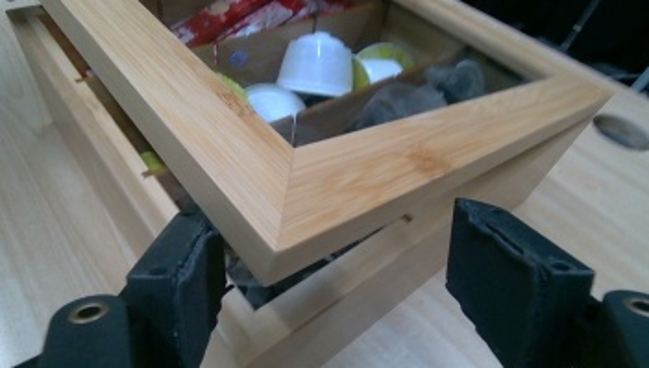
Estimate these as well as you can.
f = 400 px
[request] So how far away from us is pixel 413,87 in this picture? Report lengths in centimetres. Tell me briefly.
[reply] Seen from the camera, pixel 413,87 lies at a depth of 21.5 centimetres.
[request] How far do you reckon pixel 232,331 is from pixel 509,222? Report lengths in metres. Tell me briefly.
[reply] Taking depth into account, pixel 232,331 and pixel 509,222 are 0.077 metres apart.
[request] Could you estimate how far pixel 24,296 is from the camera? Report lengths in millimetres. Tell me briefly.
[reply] From where the picture was taken, pixel 24,296 is about 178 millimetres away.
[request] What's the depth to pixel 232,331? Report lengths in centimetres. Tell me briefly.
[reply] The range from the camera to pixel 232,331 is 11.1 centimetres.
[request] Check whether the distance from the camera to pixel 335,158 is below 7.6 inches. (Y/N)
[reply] Y
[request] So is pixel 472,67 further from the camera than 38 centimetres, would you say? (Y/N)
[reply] N
